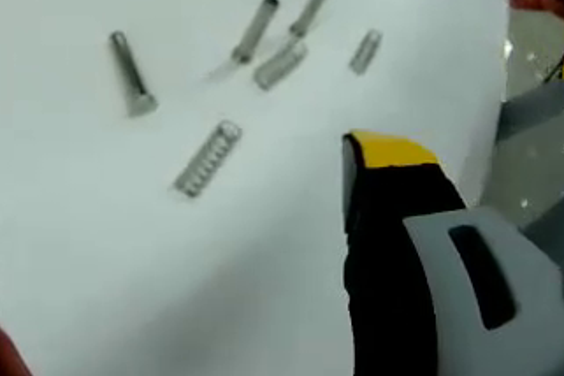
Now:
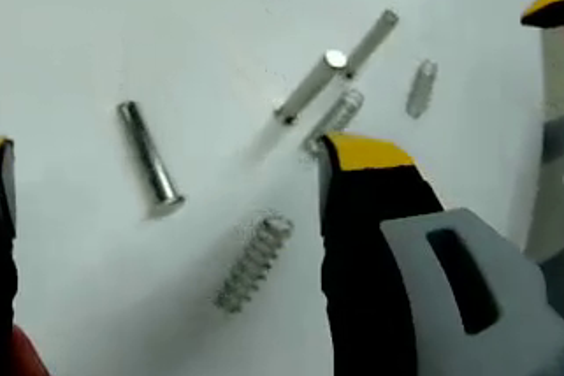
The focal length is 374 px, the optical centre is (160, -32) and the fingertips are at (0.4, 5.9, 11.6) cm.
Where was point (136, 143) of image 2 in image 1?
[124, 60]
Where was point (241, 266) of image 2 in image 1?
[199, 161]
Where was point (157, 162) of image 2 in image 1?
[139, 70]
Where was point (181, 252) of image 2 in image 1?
[151, 142]
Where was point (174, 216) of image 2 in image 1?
[148, 117]
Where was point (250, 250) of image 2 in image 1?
[207, 149]
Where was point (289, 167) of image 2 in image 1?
[241, 91]
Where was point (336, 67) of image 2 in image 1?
[285, 24]
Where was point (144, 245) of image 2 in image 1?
[123, 135]
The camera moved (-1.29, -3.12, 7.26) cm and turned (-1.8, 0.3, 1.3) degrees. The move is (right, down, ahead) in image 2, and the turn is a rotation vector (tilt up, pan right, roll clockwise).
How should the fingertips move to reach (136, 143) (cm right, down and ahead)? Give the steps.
Same point in image 1: (124, 60)
Lens distortion: too large to triangulate
Estimated depth ≈ 16.3 cm
Right of the camera ≈ -1.2 cm
Down from the camera ≈ 8.3 cm
Offset = (right, down, depth) − fingertips = (-1.2, 8.3, 16.3) − (0.4, 5.9, 11.6) = (-1.6, 2.4, 4.7) cm
Would closing now pinch that exact spot? no
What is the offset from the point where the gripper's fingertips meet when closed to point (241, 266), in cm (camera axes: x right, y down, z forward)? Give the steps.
Same point in image 1: (199, 161)
Lens distortion: too large to triangulate
Estimated depth ≈ 12.2 cm
Right of the camera ≈ 3.5 cm
Down from the camera ≈ 13.0 cm
Offset = (right, down, depth) − fingertips = (3.5, 13.0, 12.2) − (0.4, 5.9, 11.6) = (3.1, 7.1, 0.6) cm
Would closing now pinch that exact spot? no
